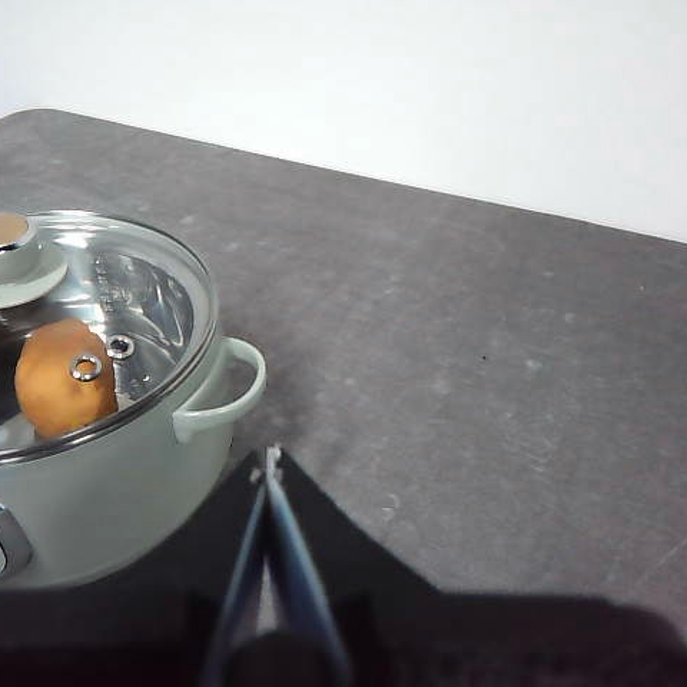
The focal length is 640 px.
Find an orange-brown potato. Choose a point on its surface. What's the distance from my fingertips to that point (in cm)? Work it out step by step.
Where the fingertips would meet: at (267, 466), depth ≈ 13.4 cm
Orange-brown potato: at (66, 378), depth ≈ 39.8 cm
Ahead = object depth - fingertip depth = 39.8 - 13.4 = 26.4 cm
Right of the fingertips ≈ -12.4 cm
Down from the fingertips ≈ -0.3 cm
Distance = √(ahead² + right² + down²) = √(26.4² + (-12.4)² + (-0.3)²) = 29.2 cm
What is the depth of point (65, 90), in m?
1.00
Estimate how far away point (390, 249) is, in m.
0.70
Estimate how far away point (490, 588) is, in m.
0.40
